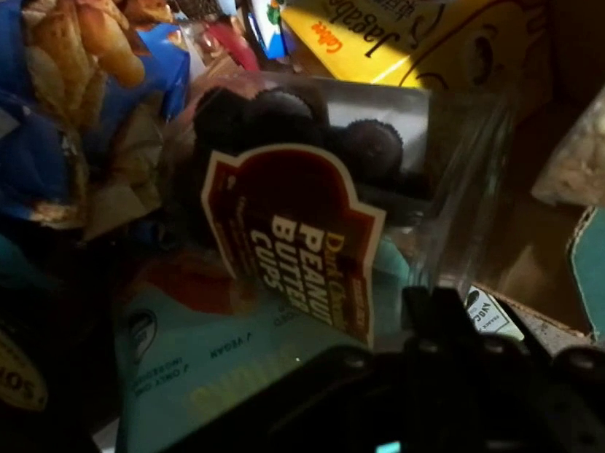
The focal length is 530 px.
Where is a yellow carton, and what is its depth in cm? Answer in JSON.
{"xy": [463, 44], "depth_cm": 28.4}
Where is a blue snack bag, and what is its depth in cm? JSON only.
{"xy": [55, 93], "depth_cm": 26.2}
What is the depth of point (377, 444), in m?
0.126
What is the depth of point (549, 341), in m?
0.457
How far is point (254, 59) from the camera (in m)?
0.347
